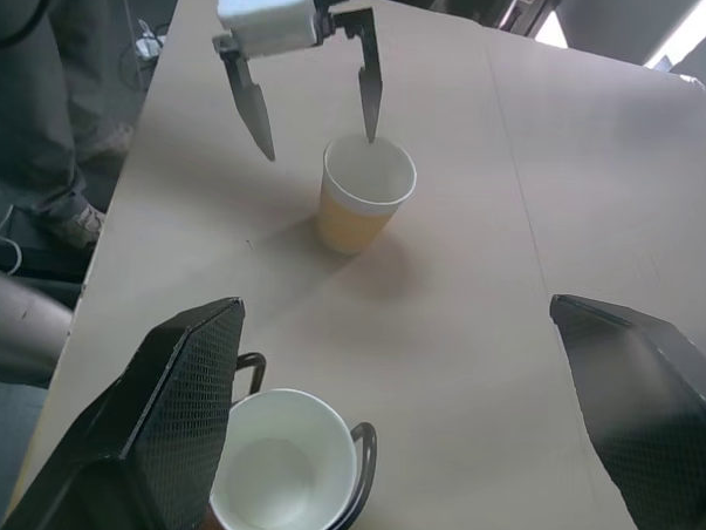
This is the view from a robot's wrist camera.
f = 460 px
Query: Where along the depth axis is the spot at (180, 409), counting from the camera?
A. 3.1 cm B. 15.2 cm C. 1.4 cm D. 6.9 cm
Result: D
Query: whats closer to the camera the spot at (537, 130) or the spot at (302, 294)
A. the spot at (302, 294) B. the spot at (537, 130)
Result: A
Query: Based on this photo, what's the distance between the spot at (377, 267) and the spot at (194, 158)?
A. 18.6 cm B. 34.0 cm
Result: A
